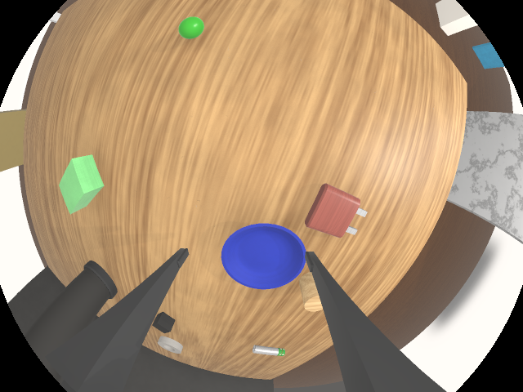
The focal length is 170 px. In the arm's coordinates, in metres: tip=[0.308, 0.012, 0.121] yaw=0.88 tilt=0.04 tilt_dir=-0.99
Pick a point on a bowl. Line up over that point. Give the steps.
Bowl: at (263, 255)
Spot straight below the gripper: (251, 215)
Offset right in the image ~ 0.012 m
Offset up in the image ~ -0.046 m
Image right, in the arm's axes = (cos(yaw), sin(yaw)) = (cos(0.88), sin(0.88)) = (0.637, 0.771)
Image up, in the arm's axes = (-sin(yaw), cos(yaw)) = (-0.771, 0.637)
Move = offset right * image right + offset up * image up = 0.012 * (0.637, 0.771) + (-0.046) * (-0.771, 0.637) = (0.043, -0.020) m
New position = tip + move = (0.308, 0.012) + (0.043, -0.020) = (0.351, -0.008) m
Distance to move = sqrt(0.043**2 + (-0.020)**2) = 0.047 m
Already lined up (within 0.02 m)? 0.047 >= 0.02, so no
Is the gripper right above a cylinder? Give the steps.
Cylinder: at (310, 293)
Spot straight below the gripper: (251, 215)
Offset right in the image ~ 0.062 m
Offset up in the image ~ -0.078 m
Image right, in the arm's axes = (cos(yaw), sin(yaw)) = (cos(0.88), sin(0.88)) = (0.637, 0.771)
Image up, in the arm's axes = (-sin(yaw), cos(yaw)) = (-0.771, 0.637)
Move = offset right * image right + offset up * image up = 0.062 * (0.637, 0.771) + (-0.078) * (-0.771, 0.637) = (0.100, -0.002) m
New position = tip + move = (0.308, 0.012) + (0.100, -0.002) = (0.408, 0.010) m
Distance to move = sqrt(0.100**2 + (-0.002)**2) = 0.100 m
Lined up (within 0.02 m)? 0.100 >= 0.02, so no
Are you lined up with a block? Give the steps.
Block: at (80, 183)
Spot straight below the gripper: (251, 215)
Offset right in the image ~ -0.204 m
Offset up in the image ~ 0.043 m
Image right, in the arm's axes = (cos(yaw), sin(yaw)) = (cos(0.88), sin(0.88)) = (0.637, 0.771)
Image up, in the arm's axes = (-sin(yaw), cos(yaw)) = (-0.771, 0.637)
Move = offset right * image right + offset up * image up = -0.204 * (0.637, 0.771) + 0.043 * (-0.771, 0.637) = (-0.163, -0.130) m
New position = tip + move = (0.308, 0.012) + (-0.163, -0.130) = (0.145, -0.118) m
Distance to move = sqrt((-0.163)**2 + (-0.130)**2) = 0.208 m
Lined up (within 0.02 m)? 0.208 >= 0.02, so no
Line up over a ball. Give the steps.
Ball: at (191, 28)
Spot straight below the gripper: (251, 215)
Offset right in the image ~ -0.055 m
Offset up in the image ~ 0.183 m
Image right, in the arm's axes = (cos(yaw), sin(yaw)) = (cos(0.88), sin(0.88)) = (0.637, 0.771)
Image up, in the arm's axes = (-sin(yaw), cos(yaw)) = (-0.771, 0.637)
Move = offset right * image right + offset up * image up = -0.055 * (0.637, 0.771) + 0.183 * (-0.771, 0.637) = (-0.176, 0.074) m
New position = tip + move = (0.308, 0.012) + (-0.176, 0.074) = (0.132, 0.086) m
Distance to move = sqrt((-0.176)**2 + 0.074**2) = 0.191 m
Already lined up (within 0.02 m)? 0.191 >= 0.02, so no
